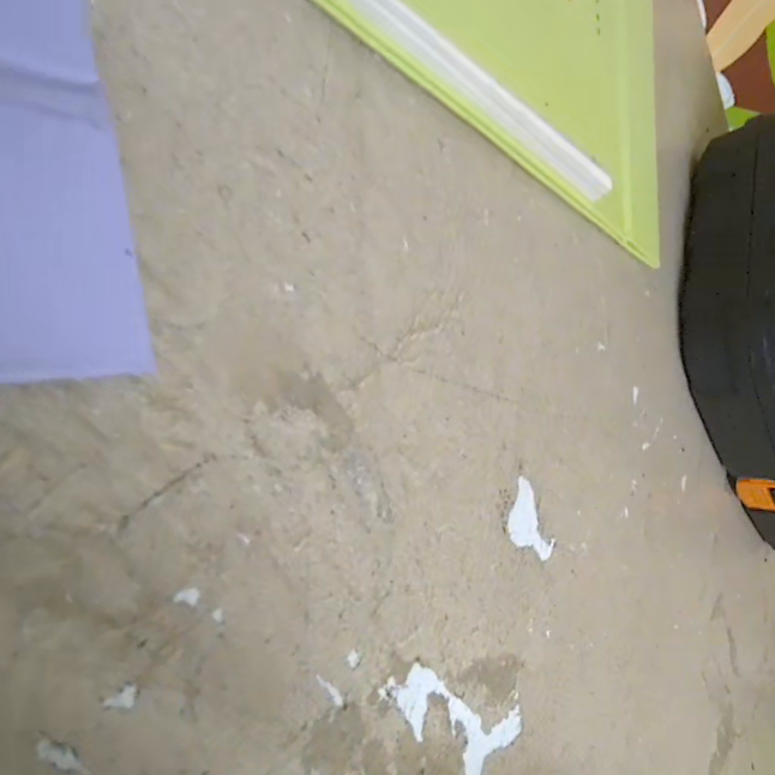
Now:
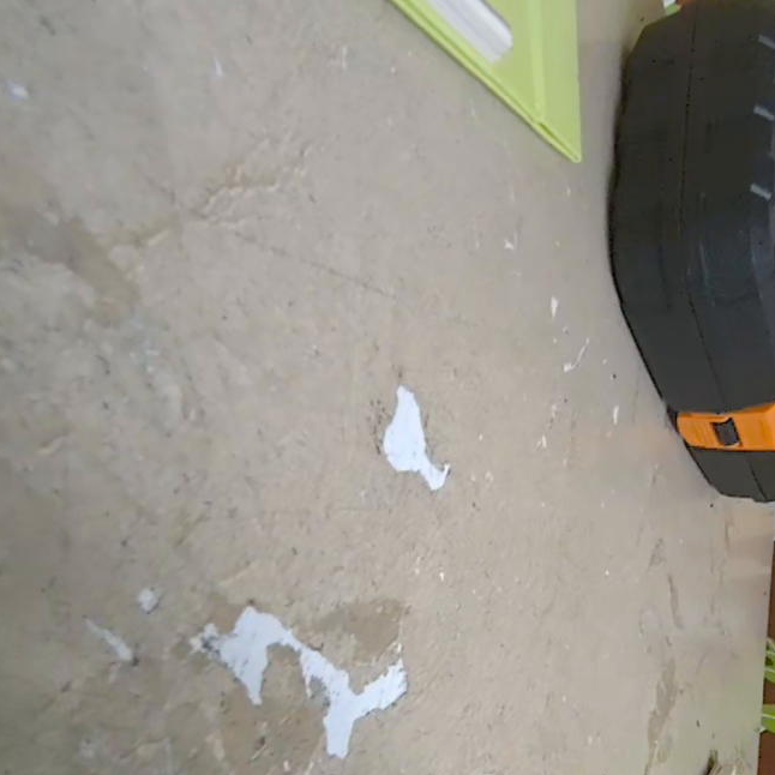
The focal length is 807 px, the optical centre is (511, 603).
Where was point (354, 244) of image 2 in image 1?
[491, 364]
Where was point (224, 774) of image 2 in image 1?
out of view
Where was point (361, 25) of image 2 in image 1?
[498, 188]
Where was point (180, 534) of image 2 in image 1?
[374, 607]
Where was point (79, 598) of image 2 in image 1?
[313, 659]
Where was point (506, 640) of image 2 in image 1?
[596, 688]
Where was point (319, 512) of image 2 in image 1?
[464, 585]
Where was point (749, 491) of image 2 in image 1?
out of view
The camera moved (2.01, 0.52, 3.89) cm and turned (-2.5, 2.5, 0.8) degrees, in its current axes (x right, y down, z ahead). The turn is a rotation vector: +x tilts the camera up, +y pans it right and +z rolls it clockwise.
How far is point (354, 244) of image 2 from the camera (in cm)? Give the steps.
Same point in image 1: (491, 364)
Lens distortion: small, but non-square pixels can throw off triangulation
Depth by eye ≈ 19.0 cm
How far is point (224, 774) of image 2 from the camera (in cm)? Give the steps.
Same point in image 1: out of view, so can't triangulate
Depth by eye ≈ 15.5 cm
